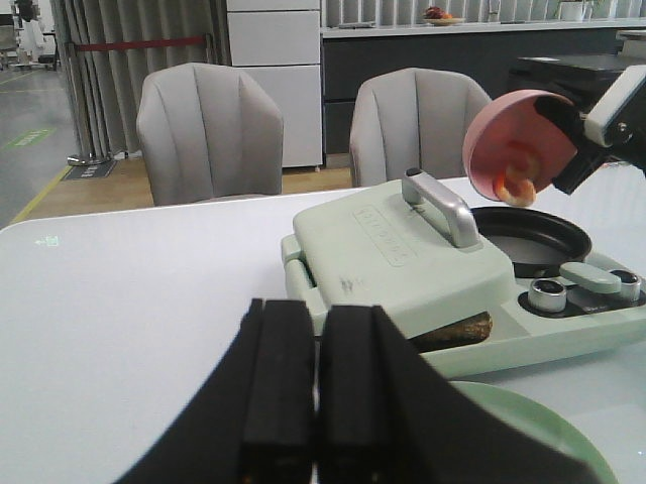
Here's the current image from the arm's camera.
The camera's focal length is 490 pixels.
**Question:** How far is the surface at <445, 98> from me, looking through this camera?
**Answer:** 1450 millimeters

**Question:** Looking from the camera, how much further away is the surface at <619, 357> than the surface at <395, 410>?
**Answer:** 424 millimeters

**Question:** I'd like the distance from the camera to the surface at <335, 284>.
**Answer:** 453 millimeters

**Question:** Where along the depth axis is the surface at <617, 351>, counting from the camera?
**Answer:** 509 millimeters

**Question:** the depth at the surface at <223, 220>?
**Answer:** 850 millimeters

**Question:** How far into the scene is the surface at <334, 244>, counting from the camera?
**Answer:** 520 millimeters

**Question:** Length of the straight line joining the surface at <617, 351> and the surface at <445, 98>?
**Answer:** 1062 millimeters

